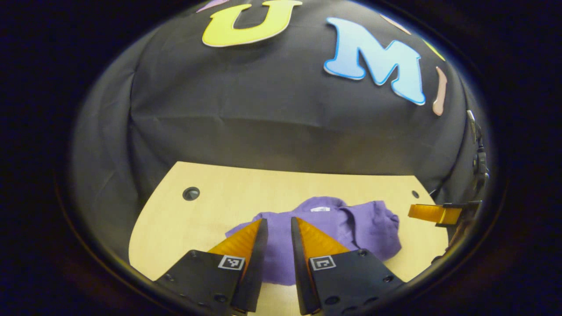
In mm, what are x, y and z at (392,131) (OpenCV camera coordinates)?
(411, -124, 383)

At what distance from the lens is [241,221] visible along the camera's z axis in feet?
1.02

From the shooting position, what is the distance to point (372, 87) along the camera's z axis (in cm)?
30.0

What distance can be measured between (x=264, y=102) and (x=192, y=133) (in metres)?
0.30

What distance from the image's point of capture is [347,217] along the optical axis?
11.56 inches

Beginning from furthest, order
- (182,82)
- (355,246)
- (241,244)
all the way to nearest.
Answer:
(182,82) > (355,246) > (241,244)

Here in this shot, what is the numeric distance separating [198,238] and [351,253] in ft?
1.08

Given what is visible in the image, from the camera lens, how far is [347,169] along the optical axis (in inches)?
19.50

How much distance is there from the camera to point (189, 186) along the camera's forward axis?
37.9 cm

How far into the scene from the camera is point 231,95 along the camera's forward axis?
0.36 meters

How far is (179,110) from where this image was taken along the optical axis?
15.35 inches

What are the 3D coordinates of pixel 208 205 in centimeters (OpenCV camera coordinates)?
(-19.9, 13.8, 33.5)

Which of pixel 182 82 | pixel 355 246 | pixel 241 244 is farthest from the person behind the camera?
pixel 182 82

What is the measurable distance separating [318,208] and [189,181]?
1.368 ft

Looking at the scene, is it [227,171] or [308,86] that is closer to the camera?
[308,86]

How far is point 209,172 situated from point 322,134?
15.94 inches

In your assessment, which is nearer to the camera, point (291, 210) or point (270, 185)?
point (291, 210)

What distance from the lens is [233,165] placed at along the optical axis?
505mm

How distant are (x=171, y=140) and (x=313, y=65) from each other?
63.0 centimetres

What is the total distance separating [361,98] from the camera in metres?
0.33

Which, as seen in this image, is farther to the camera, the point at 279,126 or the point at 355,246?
the point at 279,126

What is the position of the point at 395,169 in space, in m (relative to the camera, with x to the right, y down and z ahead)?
(0.536, 0.040, 0.492)

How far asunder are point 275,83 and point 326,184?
1.299ft
